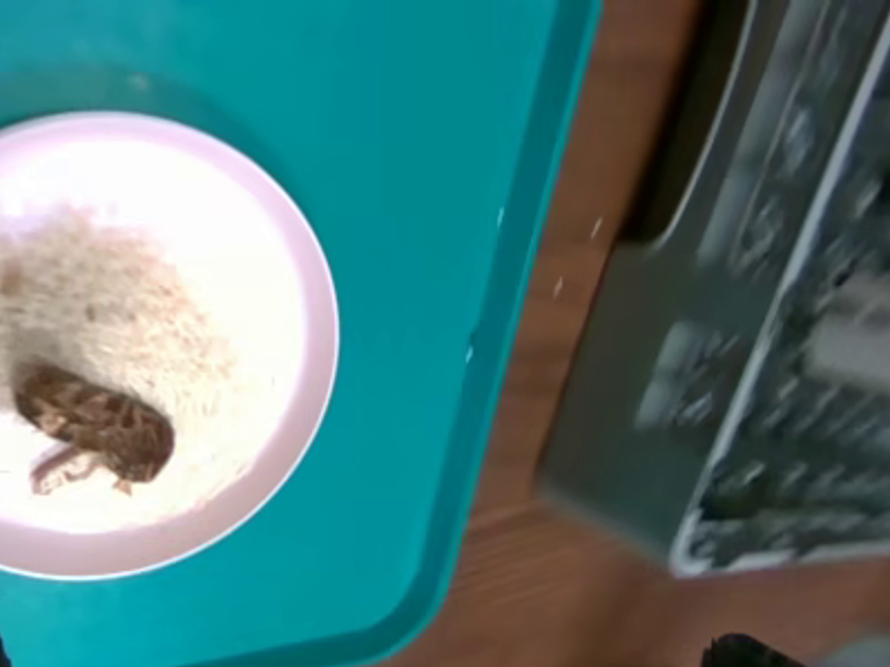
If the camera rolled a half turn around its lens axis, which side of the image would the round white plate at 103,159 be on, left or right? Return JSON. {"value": "right"}
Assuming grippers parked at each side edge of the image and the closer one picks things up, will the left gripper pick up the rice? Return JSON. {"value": "yes"}
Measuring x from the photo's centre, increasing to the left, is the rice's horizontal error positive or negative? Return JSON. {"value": "positive"}
